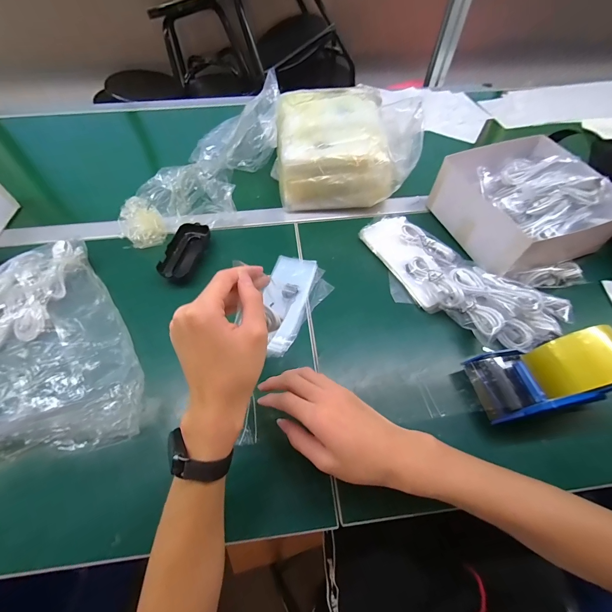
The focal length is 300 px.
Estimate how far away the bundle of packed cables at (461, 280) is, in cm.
44.5
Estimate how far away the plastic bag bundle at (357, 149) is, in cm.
56.0
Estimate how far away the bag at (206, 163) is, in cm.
54.5
